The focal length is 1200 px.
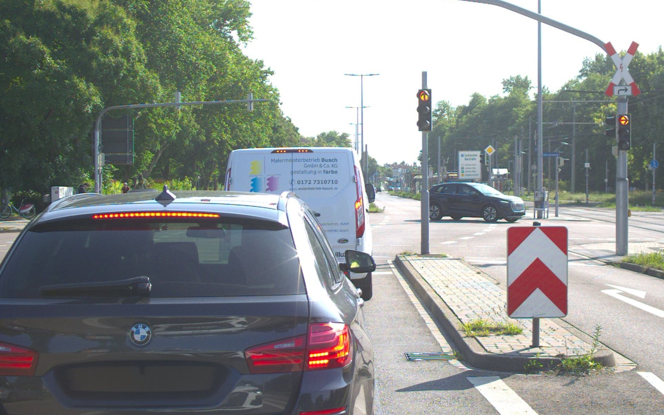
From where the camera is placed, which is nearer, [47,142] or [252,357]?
[252,357]

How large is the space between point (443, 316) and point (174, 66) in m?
53.8

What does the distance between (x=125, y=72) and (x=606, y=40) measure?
35736 millimetres

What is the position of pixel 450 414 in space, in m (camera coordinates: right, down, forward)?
(0.79, 1.36, 7.92)

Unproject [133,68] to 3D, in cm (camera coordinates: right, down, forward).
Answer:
(-976, -678, 5877)

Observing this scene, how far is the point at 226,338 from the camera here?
4512 mm

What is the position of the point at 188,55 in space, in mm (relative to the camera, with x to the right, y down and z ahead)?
(-7962, -8360, 66219)

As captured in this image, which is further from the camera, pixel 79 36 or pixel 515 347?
pixel 79 36

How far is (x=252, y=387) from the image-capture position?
15.0ft

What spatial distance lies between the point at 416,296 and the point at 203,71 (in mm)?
51984

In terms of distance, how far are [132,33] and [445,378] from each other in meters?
52.6

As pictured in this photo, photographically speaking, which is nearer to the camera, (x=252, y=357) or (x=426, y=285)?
(x=252, y=357)

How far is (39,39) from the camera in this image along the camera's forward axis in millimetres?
55349

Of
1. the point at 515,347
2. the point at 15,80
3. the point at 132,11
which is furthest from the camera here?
the point at 132,11

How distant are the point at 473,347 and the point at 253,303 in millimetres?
6157

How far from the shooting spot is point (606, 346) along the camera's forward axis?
10438 millimetres

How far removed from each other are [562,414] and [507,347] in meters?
2.18

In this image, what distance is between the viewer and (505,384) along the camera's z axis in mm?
9032

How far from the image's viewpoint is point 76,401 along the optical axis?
4.35m

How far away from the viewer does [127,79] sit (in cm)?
5896

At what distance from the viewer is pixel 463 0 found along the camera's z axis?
1052 inches

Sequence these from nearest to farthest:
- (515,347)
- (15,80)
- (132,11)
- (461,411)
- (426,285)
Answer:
(461,411)
(515,347)
(426,285)
(15,80)
(132,11)

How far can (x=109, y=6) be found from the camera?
196ft
